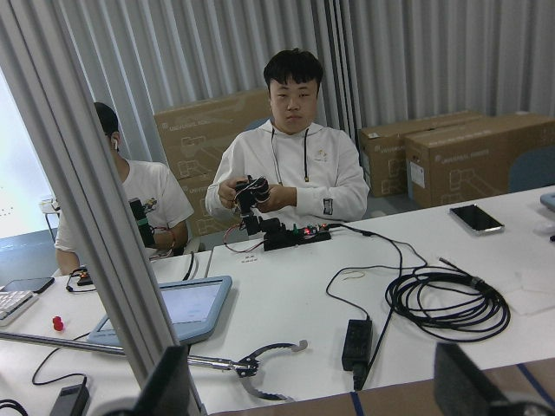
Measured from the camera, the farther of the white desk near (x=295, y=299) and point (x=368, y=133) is point (x=368, y=133).
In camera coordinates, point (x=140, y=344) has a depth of 20 inches.
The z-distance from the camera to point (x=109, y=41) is 119 inches.
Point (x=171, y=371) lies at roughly 5 inches from the camera.
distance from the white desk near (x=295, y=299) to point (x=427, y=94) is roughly 115 inches
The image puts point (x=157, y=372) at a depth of 5 inches.
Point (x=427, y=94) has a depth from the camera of 132 inches.
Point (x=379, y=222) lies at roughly 48 inches from the camera.
